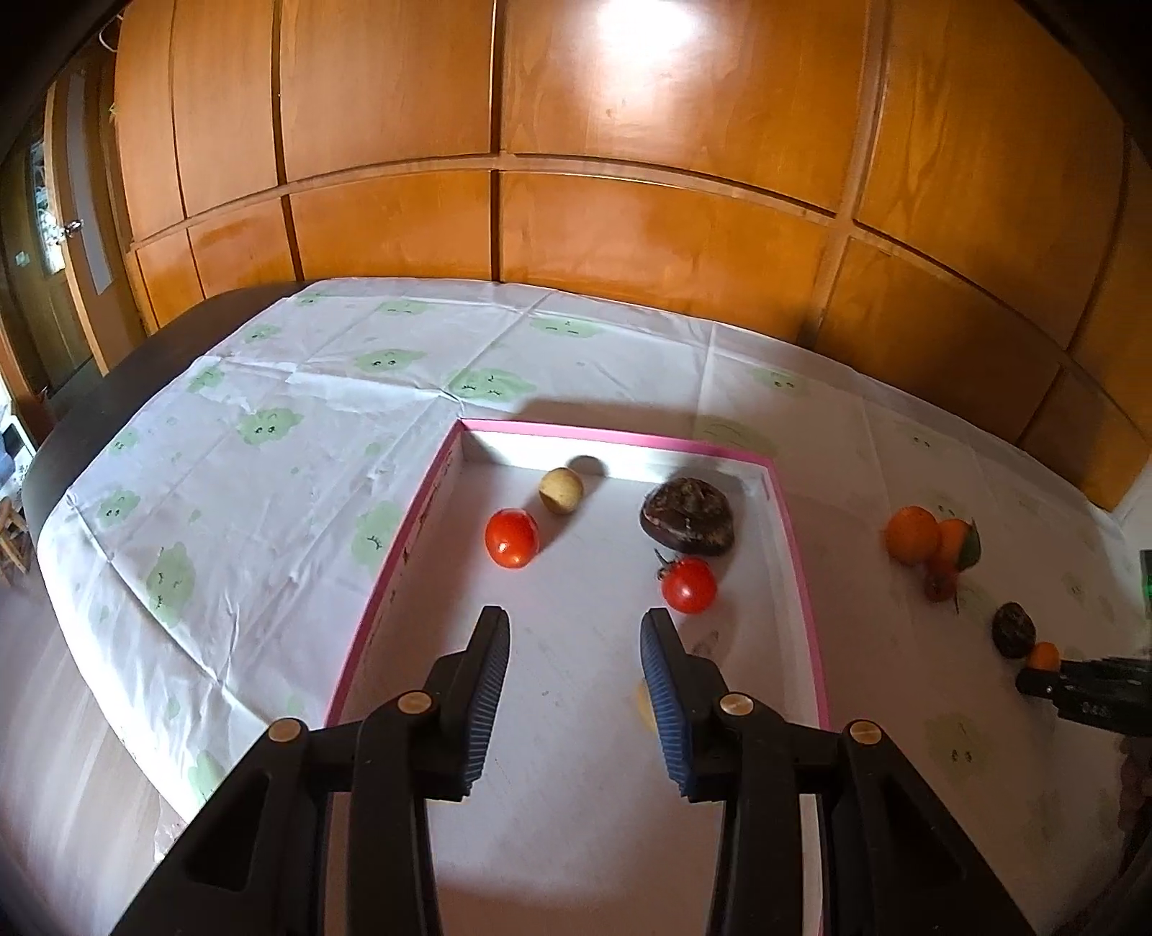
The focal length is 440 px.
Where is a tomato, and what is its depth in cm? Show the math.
Location: (510, 534)
Edges: (511, 508), (511, 567)
Size in the image = 567 - 508 = 59 px
Real size: about 2.8 cm
Distance from the camera = focal length * real size / size in the image = 440 * 2.8 / 59 = 20.9 cm
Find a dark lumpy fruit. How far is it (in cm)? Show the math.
Location: (685, 515)
Edges: (640, 516), (732, 516)
Size in the image = 732 - 640 = 92 px
Real size: about 4.8 cm
Distance from the camera = focal length * real size / size in the image = 440 * 4.8 / 92 = 23.0 cm
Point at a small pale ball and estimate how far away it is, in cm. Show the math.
Location: (561, 489)
Edges: (549, 511), (572, 470)
Size in the image = sqrt((572 - 549)^2 + (511 - 470)^2) = 47 px
Real size: about 2.4 cm
Distance from the camera = focal length * real size / size in the image = 440 * 2.4 / 47 = 22.5 cm
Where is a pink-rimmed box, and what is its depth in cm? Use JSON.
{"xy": [574, 833], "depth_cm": 13.3}
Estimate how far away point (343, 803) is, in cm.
12.2
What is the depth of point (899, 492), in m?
0.28
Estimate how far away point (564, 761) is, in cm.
15.4
